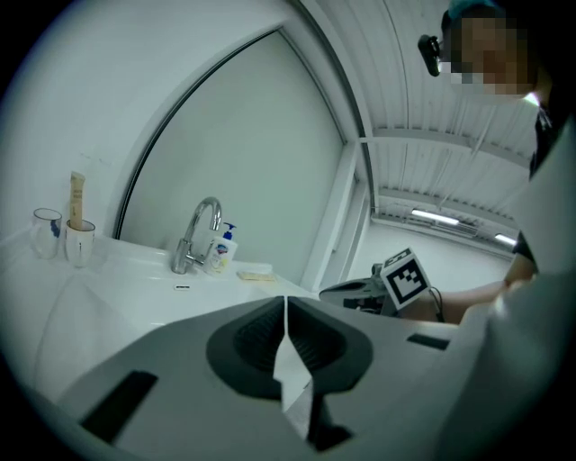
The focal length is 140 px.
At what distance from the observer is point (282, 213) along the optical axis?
3.233 feet

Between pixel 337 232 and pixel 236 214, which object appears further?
pixel 337 232

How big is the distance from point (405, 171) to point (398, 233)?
2.134 meters

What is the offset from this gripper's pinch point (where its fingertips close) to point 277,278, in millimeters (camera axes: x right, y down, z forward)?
(-62, 212, 602)

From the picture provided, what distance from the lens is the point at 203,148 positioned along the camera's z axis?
0.481 m

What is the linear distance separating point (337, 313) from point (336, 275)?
2.433 metres

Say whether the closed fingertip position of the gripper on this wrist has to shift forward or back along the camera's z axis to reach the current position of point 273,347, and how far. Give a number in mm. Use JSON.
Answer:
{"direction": "back", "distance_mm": 28}

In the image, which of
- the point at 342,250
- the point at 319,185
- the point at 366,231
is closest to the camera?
the point at 319,185

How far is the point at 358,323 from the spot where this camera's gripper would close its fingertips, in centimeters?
5.9

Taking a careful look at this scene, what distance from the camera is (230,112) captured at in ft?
1.672

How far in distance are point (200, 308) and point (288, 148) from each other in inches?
40.16

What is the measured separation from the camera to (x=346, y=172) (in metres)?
1.553

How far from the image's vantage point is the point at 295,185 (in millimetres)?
1031

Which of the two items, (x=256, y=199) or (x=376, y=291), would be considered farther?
(x=256, y=199)

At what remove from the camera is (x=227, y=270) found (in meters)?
0.465

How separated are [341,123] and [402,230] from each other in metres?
3.616

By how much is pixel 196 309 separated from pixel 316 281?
131.7 cm

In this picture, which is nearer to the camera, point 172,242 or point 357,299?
point 357,299

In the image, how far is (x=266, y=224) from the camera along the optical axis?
89.0 centimetres

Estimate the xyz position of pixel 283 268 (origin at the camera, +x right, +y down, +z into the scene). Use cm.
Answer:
(-4.0, 33.8, 115.3)

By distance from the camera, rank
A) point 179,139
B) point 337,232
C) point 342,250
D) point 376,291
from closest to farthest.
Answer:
point 376,291 < point 179,139 < point 337,232 < point 342,250

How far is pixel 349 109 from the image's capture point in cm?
120.5

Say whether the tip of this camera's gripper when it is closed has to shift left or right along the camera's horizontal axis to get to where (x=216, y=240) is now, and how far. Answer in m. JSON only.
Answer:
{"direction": "left", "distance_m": 0.254}

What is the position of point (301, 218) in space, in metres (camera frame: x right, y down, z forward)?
(0.119, -0.104, 1.197)

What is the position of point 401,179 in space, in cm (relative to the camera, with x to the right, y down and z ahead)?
(234.4, -103.8, 220.9)

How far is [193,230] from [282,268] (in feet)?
2.909

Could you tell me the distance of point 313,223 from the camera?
1407mm
